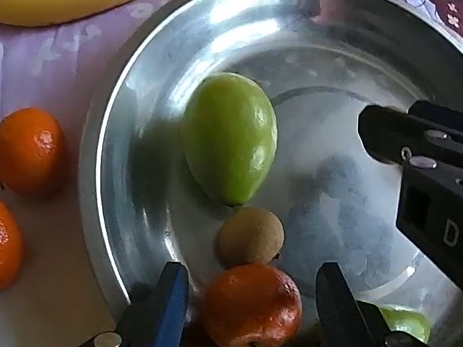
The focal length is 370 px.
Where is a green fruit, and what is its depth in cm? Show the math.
Pixel: (229, 127)
Edge pixels: (209, 195), (248, 78)
Size in pixels = √((248 - 209)² + (195 - 78)²) = 123 px
True size ≈ 5.0 cm
Depth = focal length × true size / size in pixels = 370 × 5.0 / 123 = 15.0 cm
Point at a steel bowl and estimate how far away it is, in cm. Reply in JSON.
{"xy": [329, 46], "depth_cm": 20.6}
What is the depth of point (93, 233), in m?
0.116
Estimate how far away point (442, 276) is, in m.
0.174
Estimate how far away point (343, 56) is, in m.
0.208
